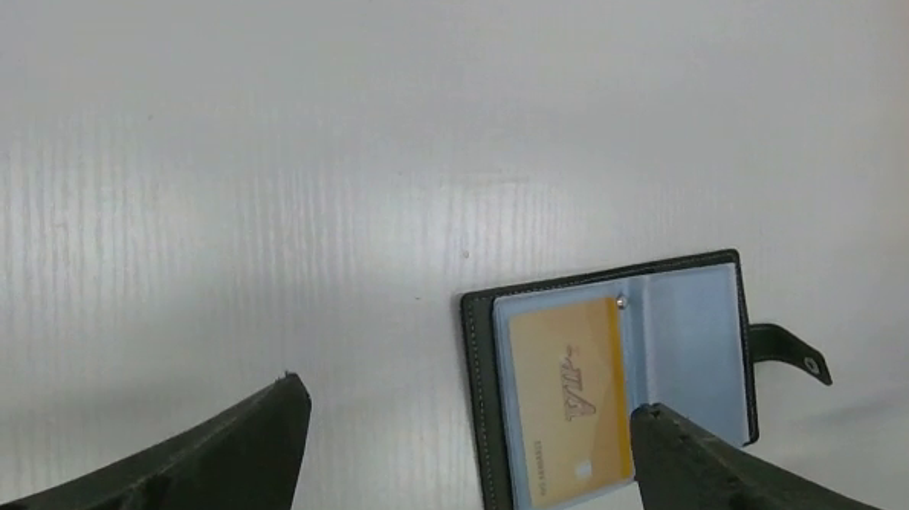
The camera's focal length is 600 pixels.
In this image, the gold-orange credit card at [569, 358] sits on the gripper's right.
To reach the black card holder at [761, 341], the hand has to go right.
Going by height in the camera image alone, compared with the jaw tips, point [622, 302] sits higher.
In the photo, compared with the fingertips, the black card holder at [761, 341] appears higher.
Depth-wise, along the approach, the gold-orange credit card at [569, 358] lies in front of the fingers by 3 inches.
